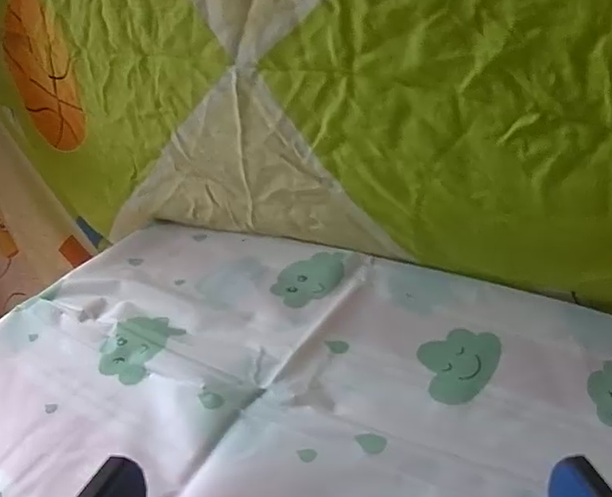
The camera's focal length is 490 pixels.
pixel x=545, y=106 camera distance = 0.222 m
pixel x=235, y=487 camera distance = 0.181 m
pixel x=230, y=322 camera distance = 0.290 m
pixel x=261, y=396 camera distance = 0.230 m
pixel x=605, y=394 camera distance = 0.221 m
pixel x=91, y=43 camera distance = 0.345 m
